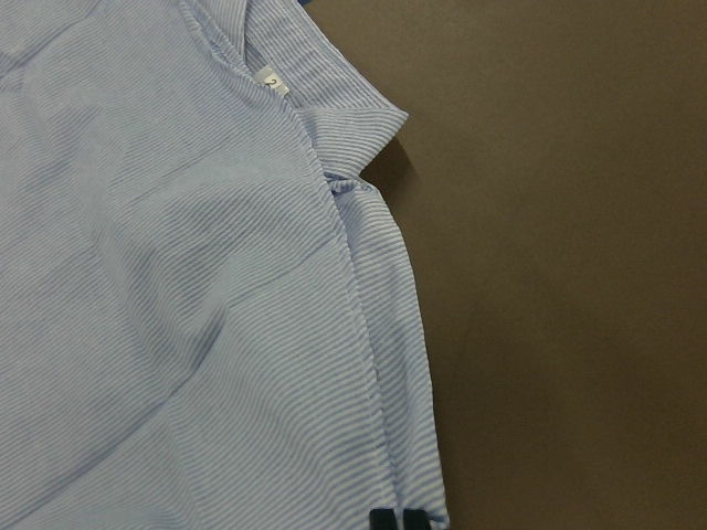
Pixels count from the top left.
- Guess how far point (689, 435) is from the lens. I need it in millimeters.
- ~227 mm
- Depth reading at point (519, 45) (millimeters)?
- ~281 mm
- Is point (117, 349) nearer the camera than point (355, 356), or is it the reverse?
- point (355, 356)
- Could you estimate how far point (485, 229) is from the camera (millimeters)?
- ~263 mm
